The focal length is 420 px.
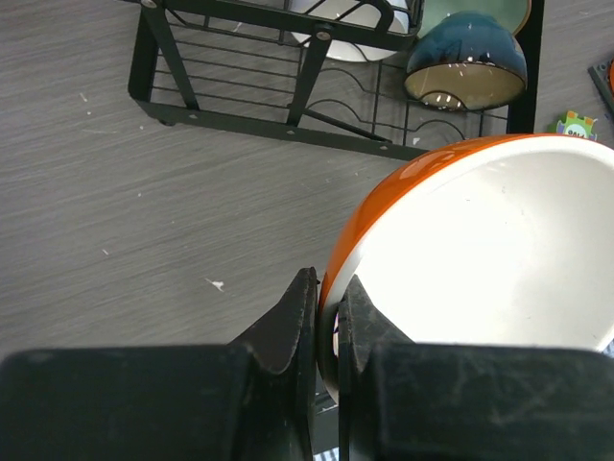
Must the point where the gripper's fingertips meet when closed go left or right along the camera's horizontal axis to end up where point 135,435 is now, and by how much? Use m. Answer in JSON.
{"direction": "left", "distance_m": 0.019}

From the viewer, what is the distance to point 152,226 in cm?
45.5

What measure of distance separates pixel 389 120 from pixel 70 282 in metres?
0.391

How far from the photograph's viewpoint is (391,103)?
0.479 m

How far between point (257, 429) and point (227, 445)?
0.010 meters

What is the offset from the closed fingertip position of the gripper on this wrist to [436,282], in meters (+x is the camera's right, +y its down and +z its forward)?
(0.048, 0.003, 0.021)

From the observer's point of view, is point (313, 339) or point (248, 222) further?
point (248, 222)

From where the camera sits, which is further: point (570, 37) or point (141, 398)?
point (570, 37)

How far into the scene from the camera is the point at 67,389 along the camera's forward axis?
3.3 centimetres

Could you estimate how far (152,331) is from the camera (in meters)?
0.449

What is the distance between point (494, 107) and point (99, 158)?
1.425 ft

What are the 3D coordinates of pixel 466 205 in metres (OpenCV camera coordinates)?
(0.062, -0.010, 0.157)

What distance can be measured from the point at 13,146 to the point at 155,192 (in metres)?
0.150

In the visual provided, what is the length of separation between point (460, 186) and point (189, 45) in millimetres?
411

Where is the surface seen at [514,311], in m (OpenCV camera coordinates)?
(0.087, 0.034, 0.168)

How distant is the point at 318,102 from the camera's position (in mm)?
457

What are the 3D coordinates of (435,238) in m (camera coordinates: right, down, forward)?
(0.051, 0.003, 0.163)

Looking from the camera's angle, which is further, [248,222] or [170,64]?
[248,222]

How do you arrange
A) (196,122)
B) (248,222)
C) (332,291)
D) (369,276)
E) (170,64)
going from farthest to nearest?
(248,222) → (196,122) → (170,64) → (369,276) → (332,291)

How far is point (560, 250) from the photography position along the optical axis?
0.154 metres

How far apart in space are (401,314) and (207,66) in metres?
0.397

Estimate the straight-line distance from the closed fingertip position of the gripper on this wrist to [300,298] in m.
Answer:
0.038

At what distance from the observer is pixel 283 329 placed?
9.0cm

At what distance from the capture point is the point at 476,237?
0.539 ft

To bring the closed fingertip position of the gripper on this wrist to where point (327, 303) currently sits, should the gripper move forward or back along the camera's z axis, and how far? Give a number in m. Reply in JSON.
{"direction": "back", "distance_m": 0.037}

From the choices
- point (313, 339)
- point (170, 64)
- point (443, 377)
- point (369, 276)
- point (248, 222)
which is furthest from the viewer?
point (248, 222)

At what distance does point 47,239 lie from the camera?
0.445 m
